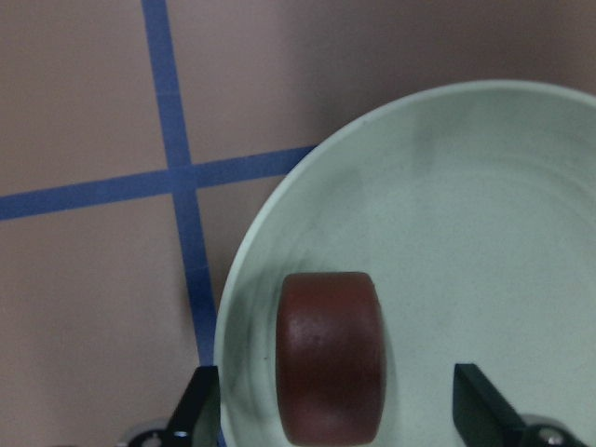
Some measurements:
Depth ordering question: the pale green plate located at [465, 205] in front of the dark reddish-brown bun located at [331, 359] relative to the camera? No.
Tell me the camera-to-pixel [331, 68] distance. About 0.173 m.
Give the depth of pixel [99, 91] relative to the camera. About 0.174 m.
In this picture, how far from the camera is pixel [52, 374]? About 0.179 m.
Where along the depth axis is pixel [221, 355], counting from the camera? About 0.151 m.
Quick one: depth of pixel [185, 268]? About 0.177 m.
